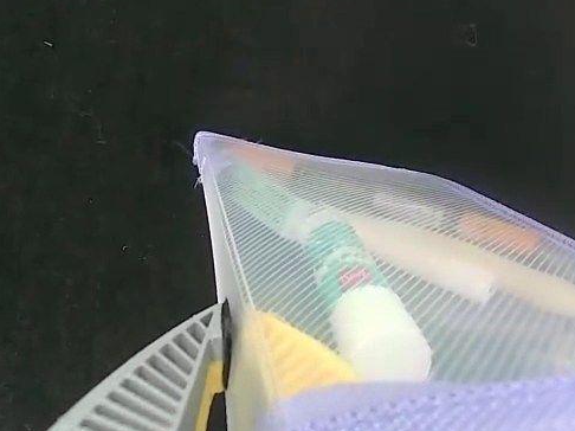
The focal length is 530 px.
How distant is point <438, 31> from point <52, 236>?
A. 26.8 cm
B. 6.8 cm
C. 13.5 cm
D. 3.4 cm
A
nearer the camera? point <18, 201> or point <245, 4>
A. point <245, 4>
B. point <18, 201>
B
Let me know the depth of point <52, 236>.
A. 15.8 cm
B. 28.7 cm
B
